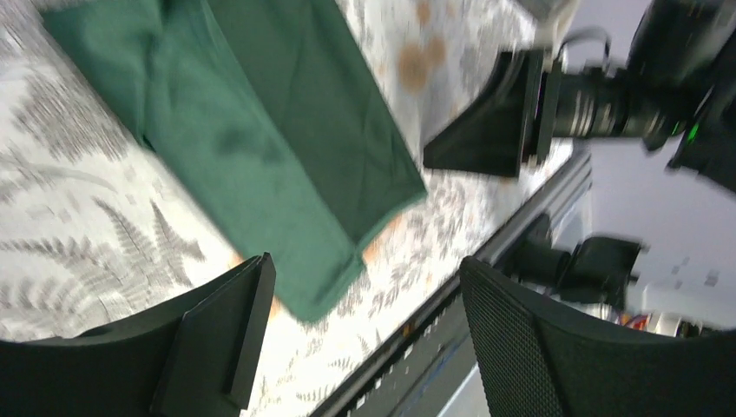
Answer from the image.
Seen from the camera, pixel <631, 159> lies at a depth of 673 mm.
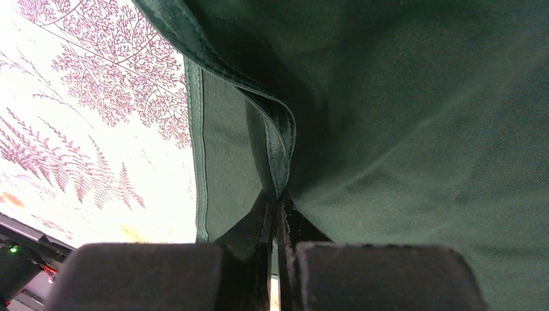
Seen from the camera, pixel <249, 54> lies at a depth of 114 mm.
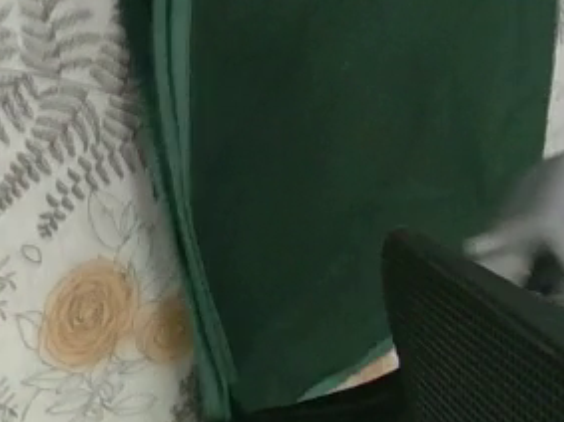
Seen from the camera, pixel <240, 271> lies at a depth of 335 mm.
